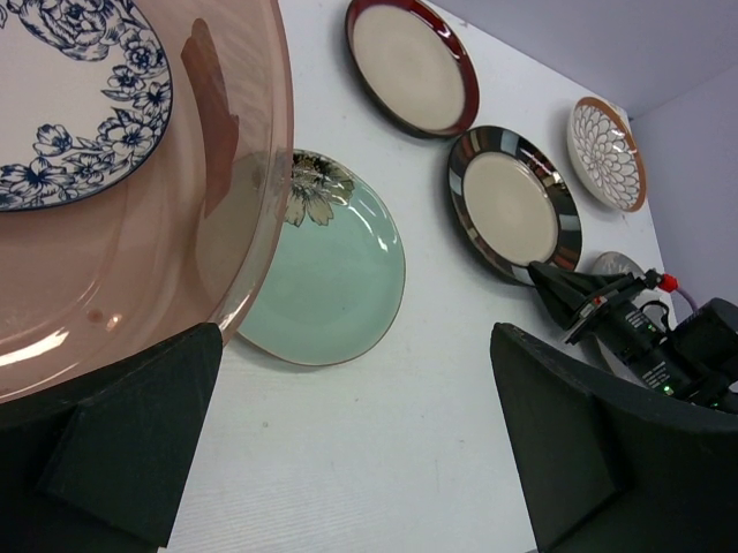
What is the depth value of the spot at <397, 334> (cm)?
Roughly 44.1 cm.

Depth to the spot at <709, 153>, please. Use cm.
The camera is 79.7 cm from the spot at <709, 153>.

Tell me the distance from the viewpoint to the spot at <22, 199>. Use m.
It's 0.269 m away.

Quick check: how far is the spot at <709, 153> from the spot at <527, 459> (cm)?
roughly 92.6 cm

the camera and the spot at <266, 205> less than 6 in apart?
nope

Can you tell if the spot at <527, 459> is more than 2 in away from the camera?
yep

